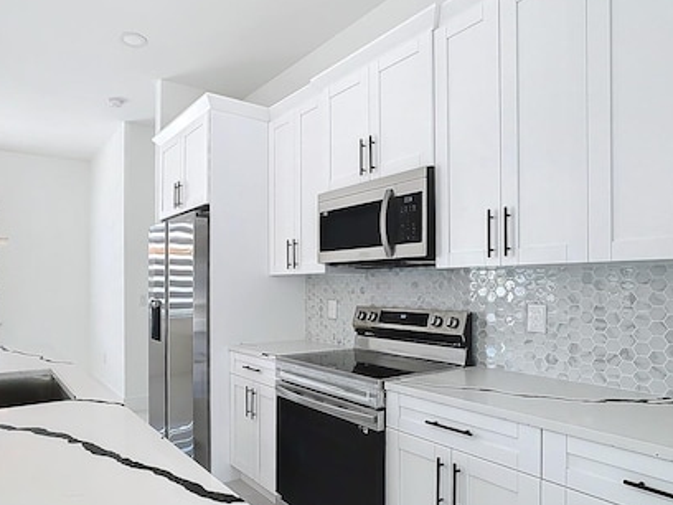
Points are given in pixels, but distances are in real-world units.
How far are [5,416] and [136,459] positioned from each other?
1.88 ft

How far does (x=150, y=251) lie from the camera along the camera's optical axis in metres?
3.76

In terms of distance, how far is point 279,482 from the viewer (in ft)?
8.38

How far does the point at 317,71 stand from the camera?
3.51 meters

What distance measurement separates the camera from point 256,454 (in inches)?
109

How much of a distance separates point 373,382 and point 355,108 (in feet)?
4.73

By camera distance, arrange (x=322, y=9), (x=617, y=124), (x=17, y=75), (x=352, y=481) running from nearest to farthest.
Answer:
1. (x=617, y=124)
2. (x=352, y=481)
3. (x=322, y=9)
4. (x=17, y=75)

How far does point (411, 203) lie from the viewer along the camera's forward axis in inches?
90.5

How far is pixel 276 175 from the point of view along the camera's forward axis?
3.28m

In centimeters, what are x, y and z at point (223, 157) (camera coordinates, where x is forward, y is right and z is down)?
(315, -74, -61)

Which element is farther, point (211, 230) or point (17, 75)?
point (17, 75)

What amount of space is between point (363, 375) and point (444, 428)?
419mm

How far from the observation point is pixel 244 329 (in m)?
3.18

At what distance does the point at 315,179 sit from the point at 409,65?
0.84 metres

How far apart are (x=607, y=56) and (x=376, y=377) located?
1.38m

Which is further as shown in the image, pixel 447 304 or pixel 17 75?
pixel 17 75

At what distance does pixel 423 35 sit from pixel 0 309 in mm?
5628

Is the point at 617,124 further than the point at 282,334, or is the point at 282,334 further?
the point at 282,334

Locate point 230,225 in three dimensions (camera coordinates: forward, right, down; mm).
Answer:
(3141, -695, -173)

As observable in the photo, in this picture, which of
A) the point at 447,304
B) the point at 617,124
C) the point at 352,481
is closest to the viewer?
the point at 617,124

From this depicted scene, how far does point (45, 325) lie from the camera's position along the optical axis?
5772 mm

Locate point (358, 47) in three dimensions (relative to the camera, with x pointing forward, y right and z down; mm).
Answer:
(3178, 123, -1283)

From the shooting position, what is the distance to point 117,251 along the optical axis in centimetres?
500
